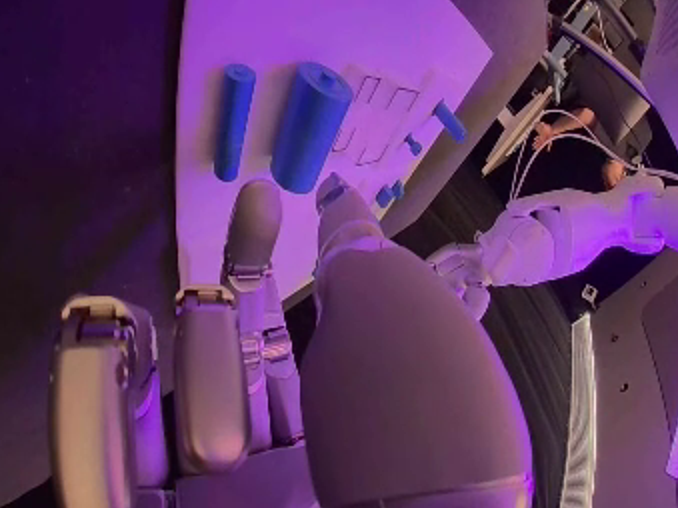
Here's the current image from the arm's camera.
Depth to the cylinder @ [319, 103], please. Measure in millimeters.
119
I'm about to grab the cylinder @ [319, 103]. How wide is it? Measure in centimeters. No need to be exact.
3
